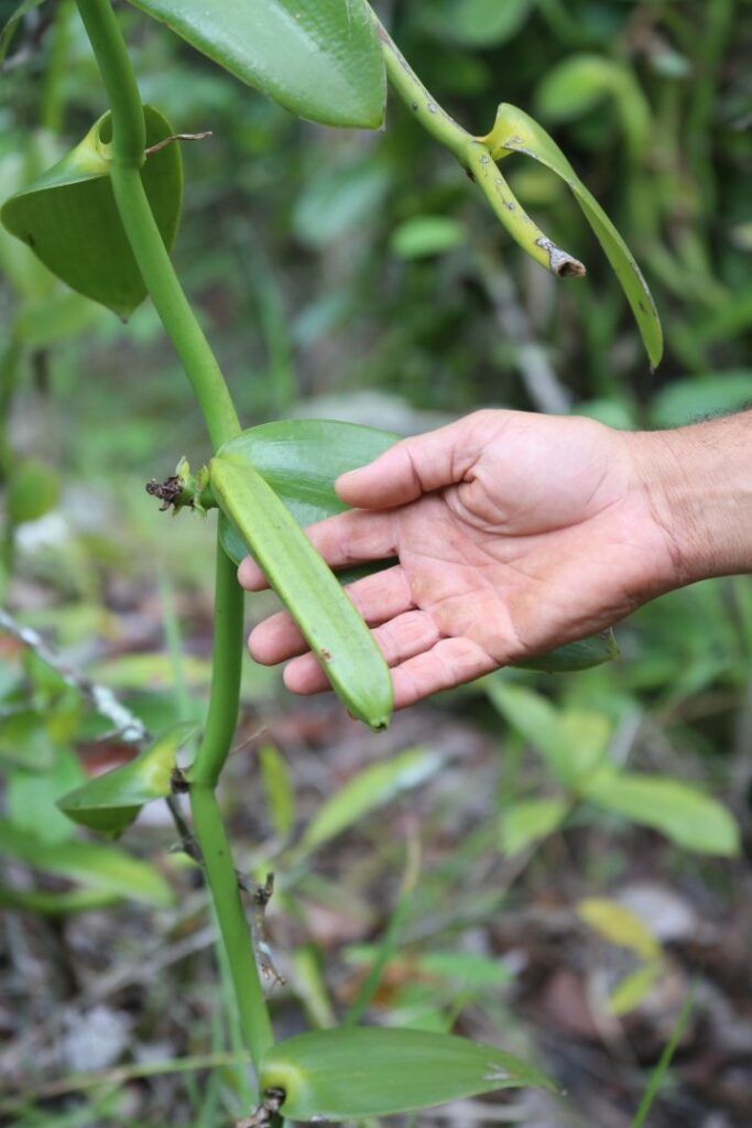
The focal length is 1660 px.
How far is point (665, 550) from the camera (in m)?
0.787
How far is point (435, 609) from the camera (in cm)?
79.6
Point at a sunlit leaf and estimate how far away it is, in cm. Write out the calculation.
Position in the image: (383, 1072)
Opposite edges: (260, 1076), (542, 1074)
Apparent size = √((542 - 260)² + (1076 - 1074)²) = 282 px
True size ≈ 11.5 cm
Distance from the camera = focal length × true size / apparent size = 1660 × 11.5 / 282 = 67.7 cm
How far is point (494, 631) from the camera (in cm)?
77.6
